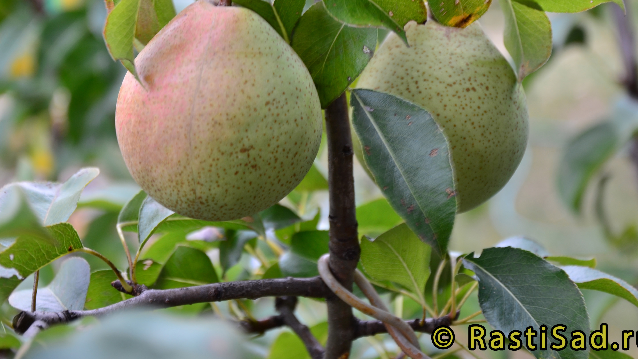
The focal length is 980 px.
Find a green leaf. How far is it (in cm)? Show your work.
Position in the image: (407, 162)
Endpoints: (369, 90), (446, 252)
Apparent size = √((446 - 369)² + (252 - 90)²) = 179 px
True size ≈ 7.0 cm
Distance = focal length × true size / apparent size = 980 × 7.0 / 179 = 38.3 cm
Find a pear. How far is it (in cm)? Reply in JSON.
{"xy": [218, 114], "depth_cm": 35.6}
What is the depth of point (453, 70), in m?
0.417
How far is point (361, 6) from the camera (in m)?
0.376
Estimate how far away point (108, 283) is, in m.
0.429
